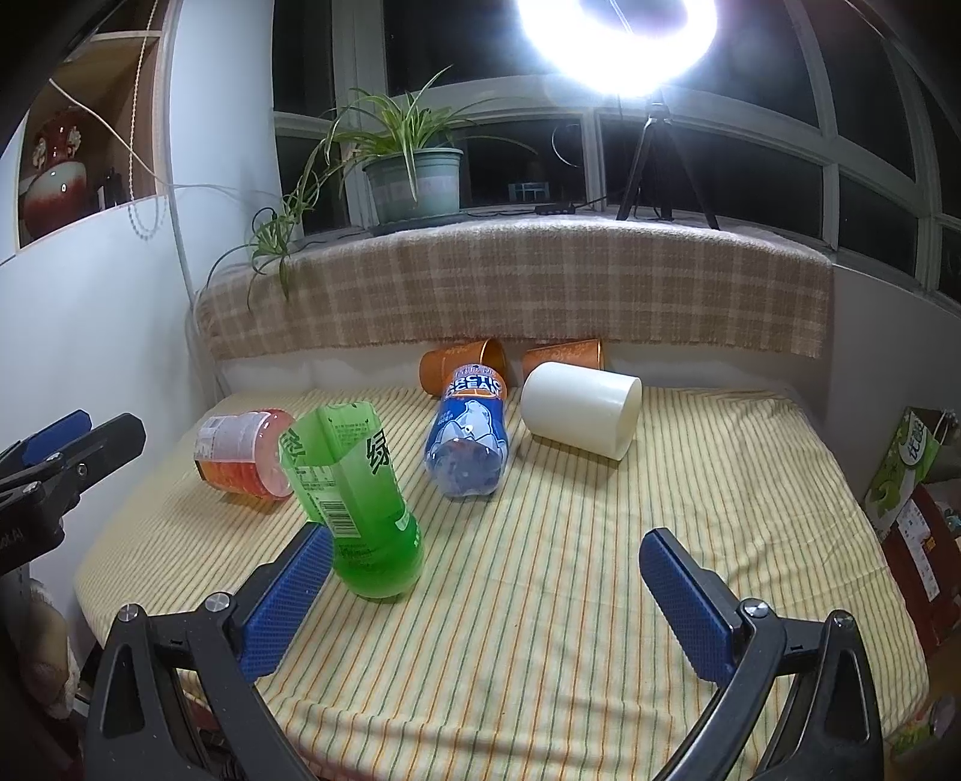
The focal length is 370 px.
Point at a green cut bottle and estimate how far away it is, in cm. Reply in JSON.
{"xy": [355, 499], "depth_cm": 17.7}
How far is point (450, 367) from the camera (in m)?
0.40
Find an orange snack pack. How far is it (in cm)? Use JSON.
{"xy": [247, 451], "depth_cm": 26.7}
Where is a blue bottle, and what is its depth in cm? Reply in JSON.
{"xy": [469, 439], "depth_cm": 27.0}
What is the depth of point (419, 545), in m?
0.23
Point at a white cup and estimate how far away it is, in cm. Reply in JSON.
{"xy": [580, 409], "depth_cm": 30.3}
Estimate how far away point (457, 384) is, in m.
0.34
